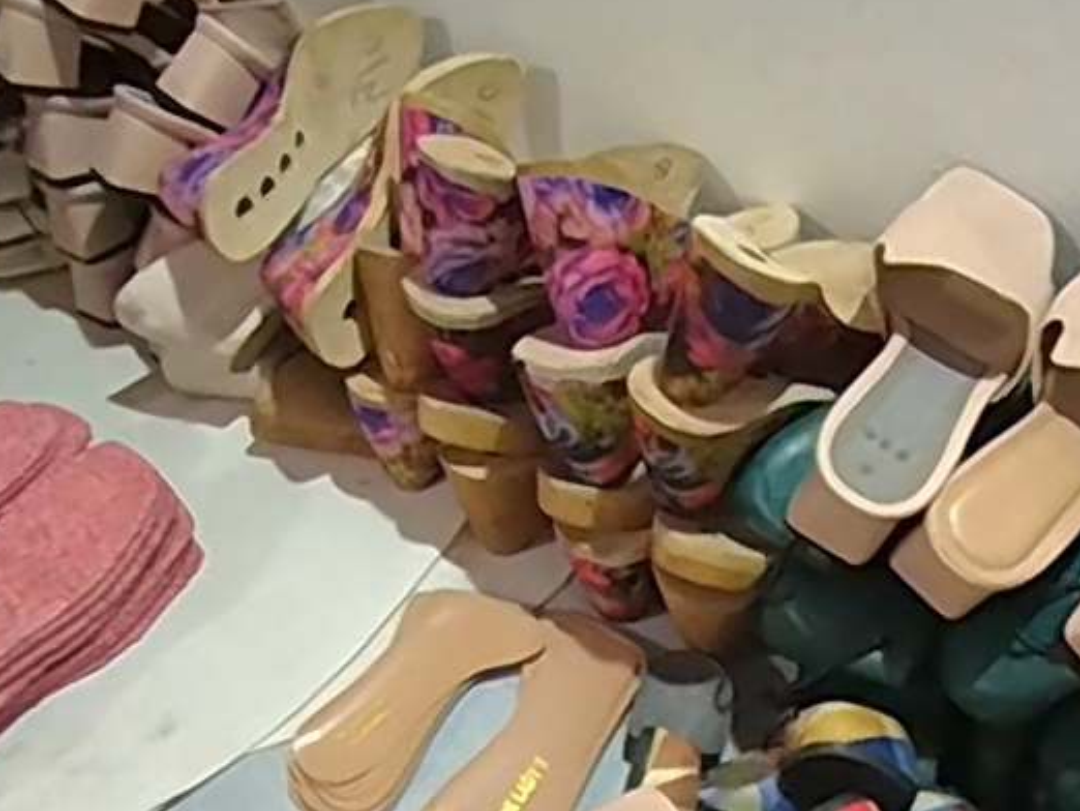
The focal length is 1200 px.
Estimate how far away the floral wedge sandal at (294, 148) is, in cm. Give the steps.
Opposite edges: (396, 5), (222, 257)
Real size ≈ 20.6 cm
Size in the image = √((396 - 222)² + (257 - 5)²) = 306 px
Depth = focal length · real size / size in the image = 1200 · 20.6 / 306 = 80.8 cm
